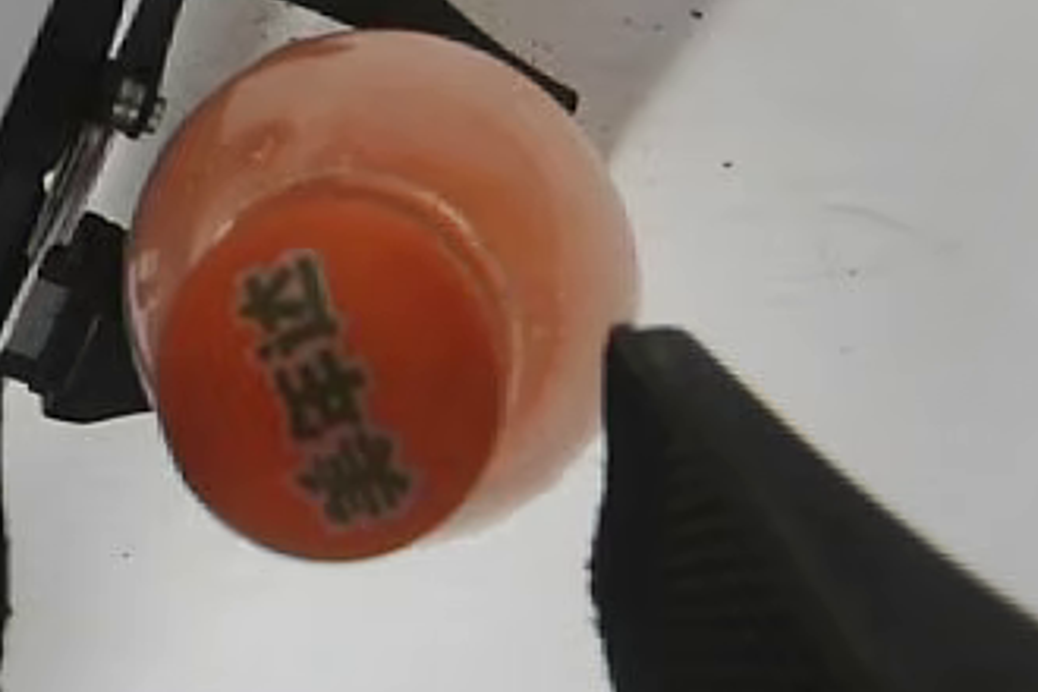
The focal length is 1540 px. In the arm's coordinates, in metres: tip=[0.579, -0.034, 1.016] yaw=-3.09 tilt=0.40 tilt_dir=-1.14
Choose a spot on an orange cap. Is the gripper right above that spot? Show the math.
Orange cap: pixel (334, 334)
Where the gripper would land: (304, 456)
Offset right in the picture ≈ 0.003 m
Offset up in the picture ≈ 0.010 m
Picture right, in the arm's axes = (cos(yaw), sin(yaw)) = (cos(-3.09), sin(-3.09)) = (-0.999, -0.052)
Picture up, in the arm's axes = (-sin(yaw), cos(yaw)) = (0.052, -0.999)
Move = offset right × picture right + offset up × picture up = 0.003 × (-0.999, -0.052) + 0.010 × (0.052, -0.999) = (-0.002, -0.010) m
Goal = tip + move = (0.579, -0.034) + (-0.002, -0.010) = (0.577, -0.044) m
Length of the move = √((-0.002)² + (-0.010)²) = 0.010 m
Lined up (within 0.02 m)? 0.010 < 0.02, so yes
